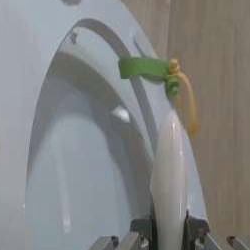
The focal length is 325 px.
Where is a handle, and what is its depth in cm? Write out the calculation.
Location: (170, 184)
Opposite edges: (151, 189), (187, 189)
Apparent size = 187 - 151 = 36 px
True size ≈ 2.1 cm
Distance = focal length * true size / apparent size = 325 * 2.1 / 36 = 19.0 cm
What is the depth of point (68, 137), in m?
0.46
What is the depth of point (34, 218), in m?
0.39
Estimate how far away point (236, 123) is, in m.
0.87
